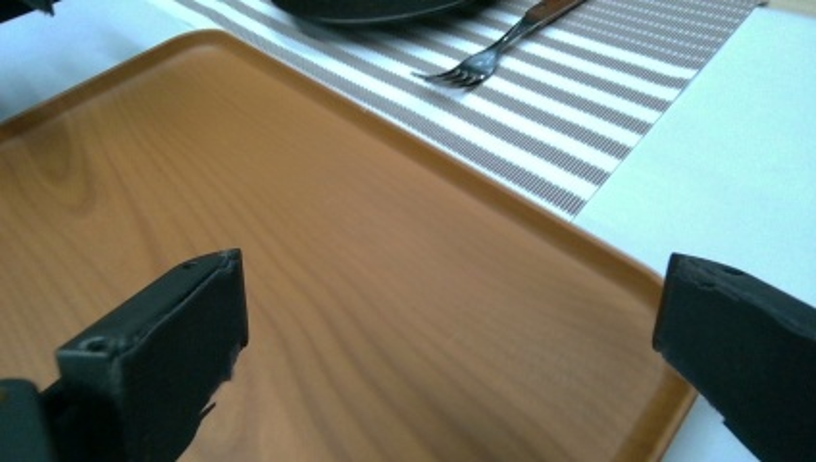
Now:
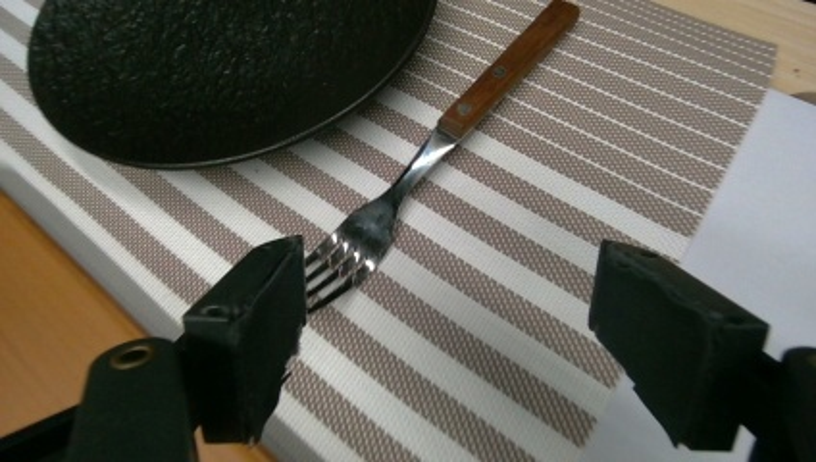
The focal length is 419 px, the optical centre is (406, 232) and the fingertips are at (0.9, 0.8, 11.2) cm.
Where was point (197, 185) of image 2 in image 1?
[350, 45]
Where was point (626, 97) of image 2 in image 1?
[654, 13]
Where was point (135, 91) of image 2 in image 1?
out of view
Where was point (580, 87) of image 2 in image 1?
[623, 8]
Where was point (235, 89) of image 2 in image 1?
out of view
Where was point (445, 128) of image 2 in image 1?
[529, 19]
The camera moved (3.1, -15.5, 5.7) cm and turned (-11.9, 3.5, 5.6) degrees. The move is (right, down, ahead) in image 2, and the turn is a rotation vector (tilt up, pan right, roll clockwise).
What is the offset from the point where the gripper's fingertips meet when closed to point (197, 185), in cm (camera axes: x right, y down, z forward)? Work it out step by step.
Match in image 1: (350, 45)
Lens distortion: small
With the camera's turn undone = (350, 45) rotated by (11.9, -3.5, -5.6) degrees = (290, -66)
Disparity in y = -66 − 185 = -251 px
Pixels from centre = -66 − 232 = -298 px
Depth = (focal length × move down − pixels from centre × move ahead) / disparity = (419 × (-15.5) − (-298) × 5.7) / (-251) = (-6494.5 − (-1698.6)) / (-251) = -4795.9 / (-251) = 19.1 cm
Right of the camera = (x − centre x) × depth / focal length = (197 − 406) × 19.1 / 419 = -9.5 cm
Down from the camera = (y − centre y) × depth / focal length = (185 − 232) × 19.1 / 419 = -2.1 cm
Offset = (right, down, depth) − fingertips = (-9.5, -2.1, 19.1) − (0.9, 0.8, 11.2) = (-10.4, -2.9, 7.9) cm
Between the fingers? no
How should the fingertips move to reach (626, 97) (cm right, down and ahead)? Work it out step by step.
Match in image 1: (654, 13)
Lens distortion: small
With the camera's turn undone = (654, 13) rotated by (11.9, -3.5, -5.6) degrees = (625, -129)
Disparity in y = -129 − 97 = -226 px
Pixels from centre = -129 − 232 = -361 px
Depth = (focal length × move down − pixels from centre × move ahead) / disparity = (419 × (-15.5) − (-361) × 5.7) / (-226) = (-6494.5 − (-2057.7)) / (-226) = -4436.8 / (-226) = 19.6 cm
Right of the camera = (x − centre x) × depth / focal length = (626 − 406) × 19.6 / 419 = 10.3 cm
Down from the camera = (y − centre y) × depth / focal length = (97 − 232) × 19.6 / 419 = -6.3 cm
Offset = (right, down, depth) − fingertips = (10.3, -6.3, 19.6) − (0.9, 0.8, 11.2) = (9.4, -7.1, 8.4) cm
Between the fingers? no
